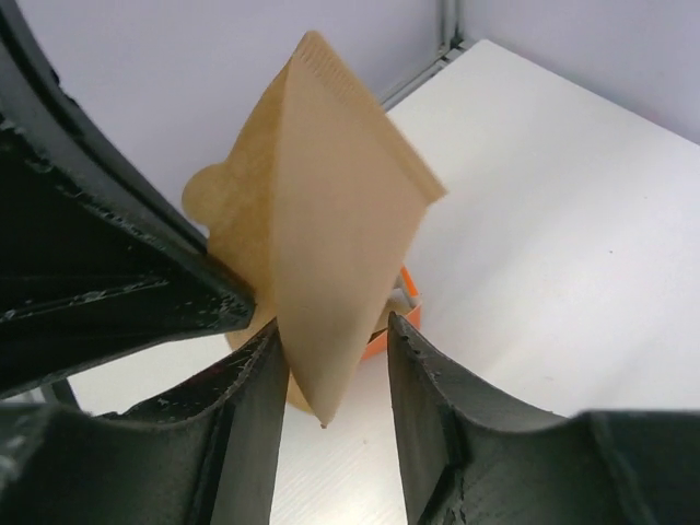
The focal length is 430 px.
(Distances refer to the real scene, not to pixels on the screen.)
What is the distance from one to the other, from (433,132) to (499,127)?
8.1 cm

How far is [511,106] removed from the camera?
0.545 m

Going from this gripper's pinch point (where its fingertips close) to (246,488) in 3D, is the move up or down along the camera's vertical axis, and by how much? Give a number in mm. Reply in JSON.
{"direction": "down", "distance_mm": 21}

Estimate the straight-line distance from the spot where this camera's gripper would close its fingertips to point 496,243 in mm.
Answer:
354

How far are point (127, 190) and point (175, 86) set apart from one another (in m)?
0.407

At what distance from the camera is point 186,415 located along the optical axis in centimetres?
6.8

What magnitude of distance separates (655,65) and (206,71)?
48.7 centimetres

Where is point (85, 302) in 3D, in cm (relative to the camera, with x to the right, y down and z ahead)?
(-6.5, 0.9, 10.4)

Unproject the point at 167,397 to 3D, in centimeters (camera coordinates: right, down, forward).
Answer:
(-3.4, 2.4, 7.9)

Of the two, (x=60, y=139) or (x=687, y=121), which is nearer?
(x=60, y=139)

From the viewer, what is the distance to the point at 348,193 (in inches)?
5.03

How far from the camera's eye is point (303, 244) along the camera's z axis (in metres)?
0.122

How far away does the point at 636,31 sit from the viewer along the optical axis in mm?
452

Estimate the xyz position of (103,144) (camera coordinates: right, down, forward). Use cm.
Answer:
(-6.0, -2.9, 10.3)

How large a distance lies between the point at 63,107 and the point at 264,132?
0.044m

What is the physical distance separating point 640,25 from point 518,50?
16.4cm

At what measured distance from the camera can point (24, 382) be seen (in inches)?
4.02

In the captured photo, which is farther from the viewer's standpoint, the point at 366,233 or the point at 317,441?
the point at 317,441

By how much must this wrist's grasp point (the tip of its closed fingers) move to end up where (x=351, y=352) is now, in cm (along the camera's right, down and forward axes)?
(0.4, 0.9, -0.6)

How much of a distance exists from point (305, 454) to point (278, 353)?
1.051ft

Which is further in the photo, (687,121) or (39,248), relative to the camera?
(687,121)

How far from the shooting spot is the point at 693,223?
429 mm

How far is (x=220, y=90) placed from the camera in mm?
483

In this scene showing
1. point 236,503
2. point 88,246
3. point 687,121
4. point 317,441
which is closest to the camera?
point 236,503

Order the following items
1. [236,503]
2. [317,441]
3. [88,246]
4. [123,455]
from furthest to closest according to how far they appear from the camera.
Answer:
[317,441] → [88,246] → [236,503] → [123,455]

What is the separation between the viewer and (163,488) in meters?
0.049

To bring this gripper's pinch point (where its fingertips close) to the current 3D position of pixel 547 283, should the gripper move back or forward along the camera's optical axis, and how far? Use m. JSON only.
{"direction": "forward", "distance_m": 0.280}
